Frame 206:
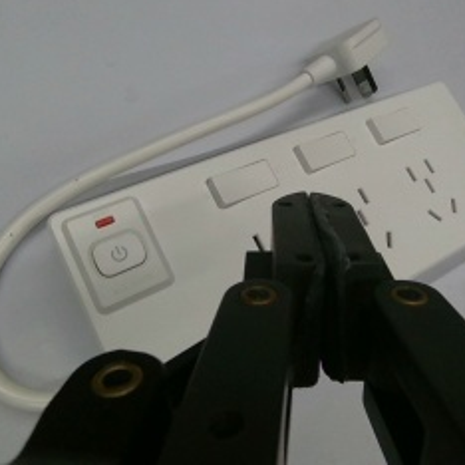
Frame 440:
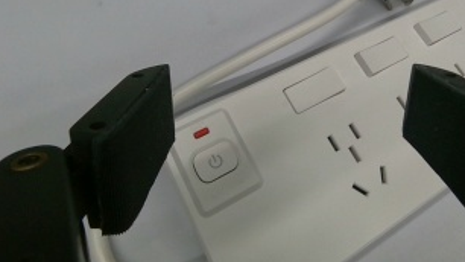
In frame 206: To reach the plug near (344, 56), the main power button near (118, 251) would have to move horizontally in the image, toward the right.
